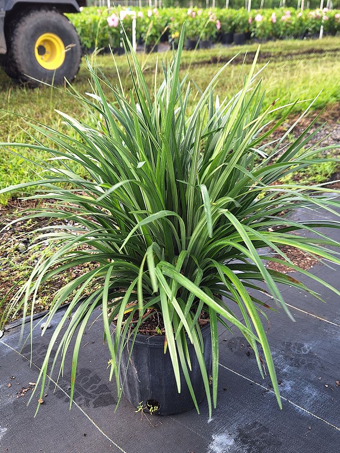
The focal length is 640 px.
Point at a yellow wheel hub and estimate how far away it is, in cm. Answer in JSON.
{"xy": [50, 51], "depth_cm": 454.4}
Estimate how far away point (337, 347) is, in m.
2.331
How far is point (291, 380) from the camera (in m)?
2.221
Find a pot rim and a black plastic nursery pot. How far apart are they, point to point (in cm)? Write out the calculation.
Pot rim: pixel (161, 338), depth ≈ 201.7 cm
Black plastic nursery pot: pixel (161, 375), depth ≈ 206.1 cm
Difference across the image ≈ 12.7 cm
Depth difference = 206.1 − 201.7 = 4.4 cm
Total distance = √(difference across the image² + depth difference²) = √(12.7² + 4.4²) = 13.4 cm
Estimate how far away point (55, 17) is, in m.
4.343
